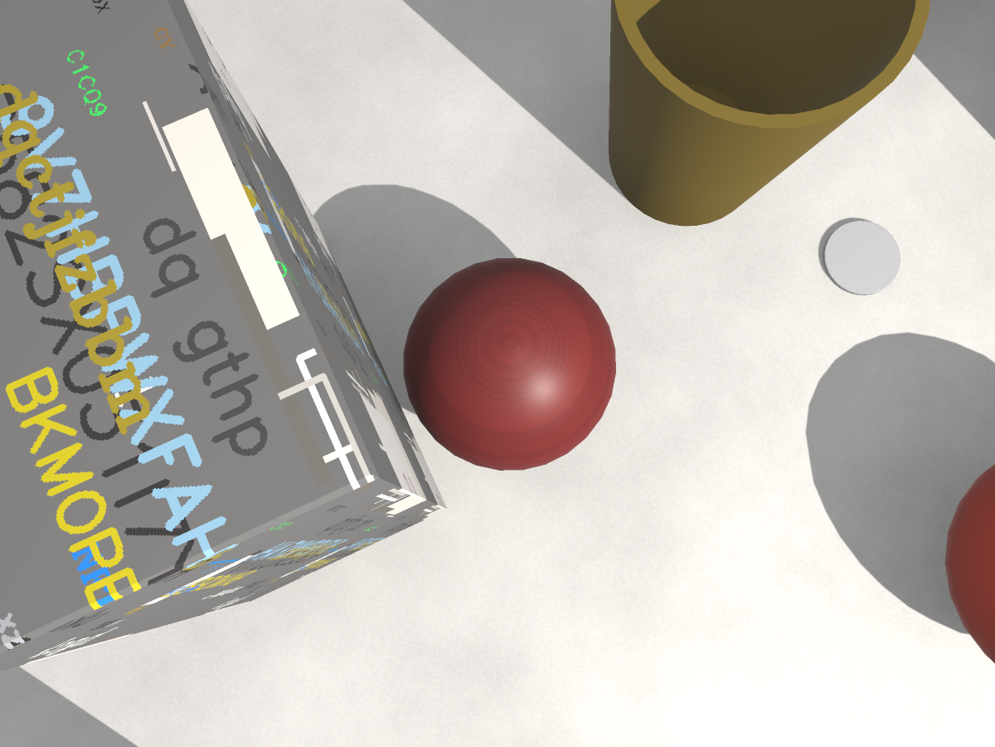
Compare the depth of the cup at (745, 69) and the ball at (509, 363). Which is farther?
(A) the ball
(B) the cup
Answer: B
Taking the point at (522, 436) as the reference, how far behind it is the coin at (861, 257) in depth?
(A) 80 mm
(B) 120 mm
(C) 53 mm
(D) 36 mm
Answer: C
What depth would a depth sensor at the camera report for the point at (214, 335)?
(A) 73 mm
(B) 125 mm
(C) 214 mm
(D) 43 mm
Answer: B
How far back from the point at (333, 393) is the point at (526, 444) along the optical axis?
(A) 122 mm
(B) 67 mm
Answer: A
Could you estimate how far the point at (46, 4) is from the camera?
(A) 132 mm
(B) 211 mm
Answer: A
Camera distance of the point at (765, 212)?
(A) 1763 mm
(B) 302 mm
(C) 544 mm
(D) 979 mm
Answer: B
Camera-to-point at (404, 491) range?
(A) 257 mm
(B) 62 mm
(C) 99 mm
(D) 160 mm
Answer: D
